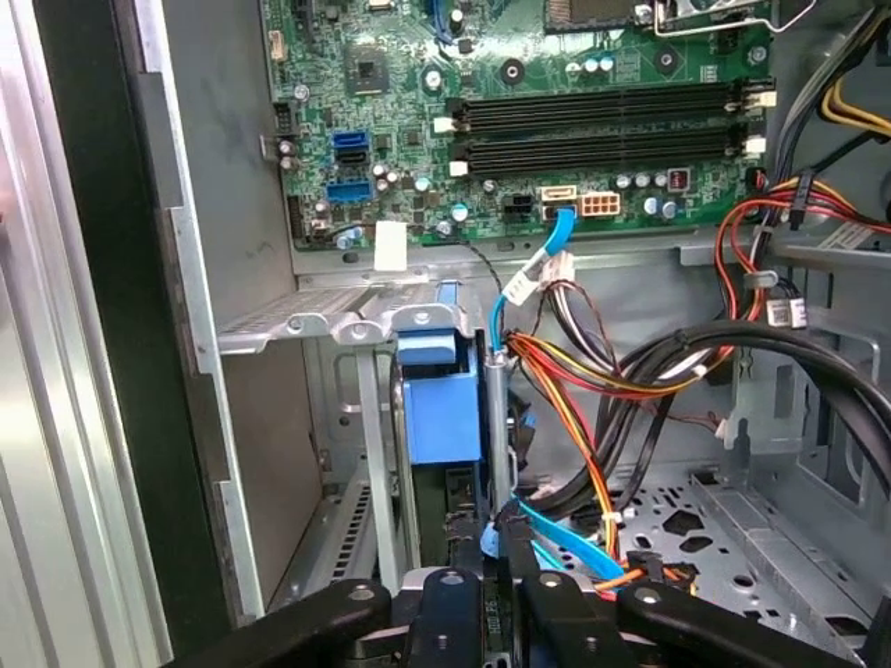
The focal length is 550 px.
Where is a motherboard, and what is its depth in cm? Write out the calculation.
Position in the image: (460, 118)
Opposite edges: (277, 125), (766, 107)
Size in pixels = √((766 - 277)² + (125 - 107)²) = 489 px
True size ≈ 24.1 cm
Distance from the camera = focal length × true size / size in pixels = 550 × 24.1 / 489 = 27.1 cm
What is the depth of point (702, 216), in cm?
29.0
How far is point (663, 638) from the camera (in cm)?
9.8
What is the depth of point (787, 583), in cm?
22.7
